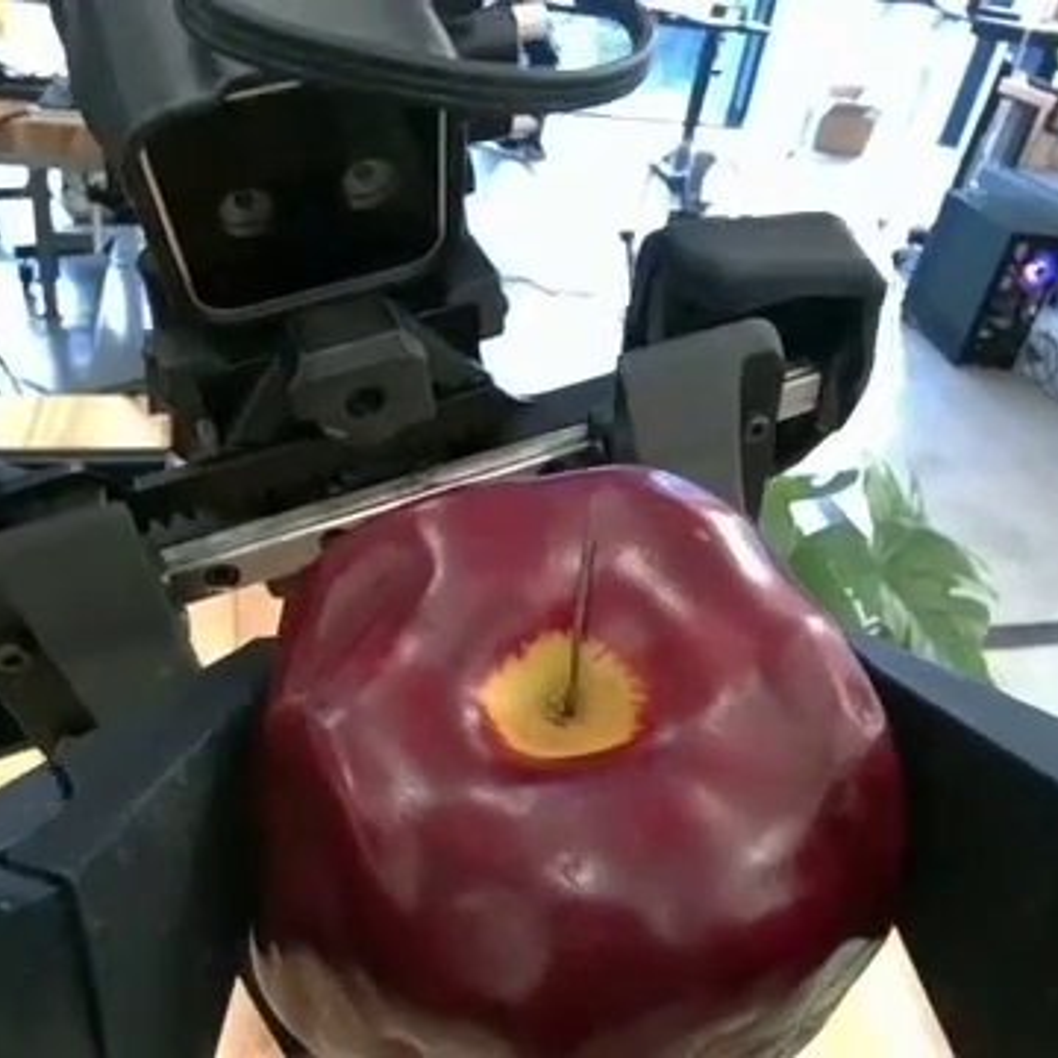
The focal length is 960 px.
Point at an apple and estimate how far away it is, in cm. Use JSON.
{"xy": [583, 812], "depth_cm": 7.7}
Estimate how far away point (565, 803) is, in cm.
7.7
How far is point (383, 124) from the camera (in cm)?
14.2
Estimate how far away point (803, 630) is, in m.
0.088
